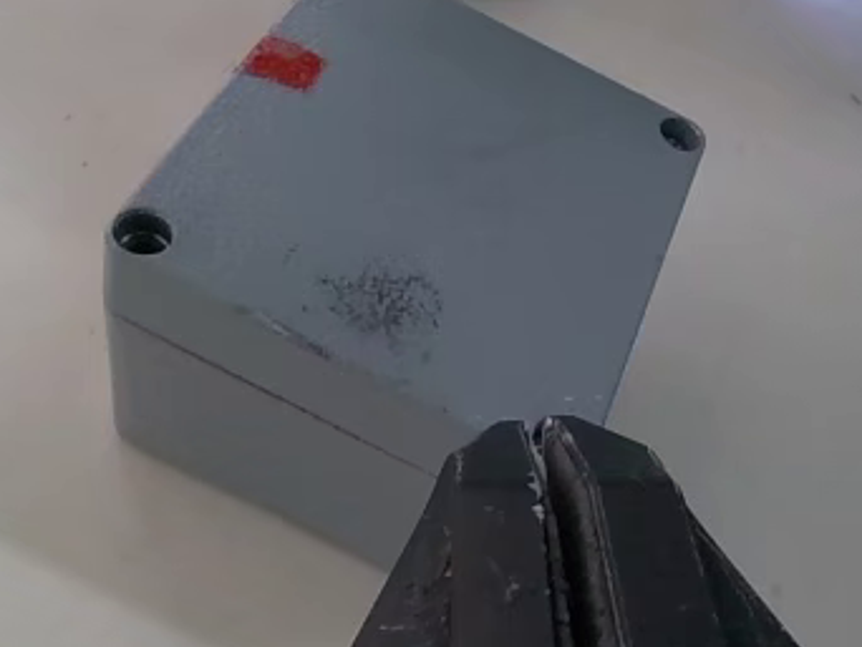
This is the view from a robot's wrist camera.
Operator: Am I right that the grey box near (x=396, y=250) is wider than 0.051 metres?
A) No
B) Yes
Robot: B
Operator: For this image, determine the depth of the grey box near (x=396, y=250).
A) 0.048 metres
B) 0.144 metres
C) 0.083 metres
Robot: B
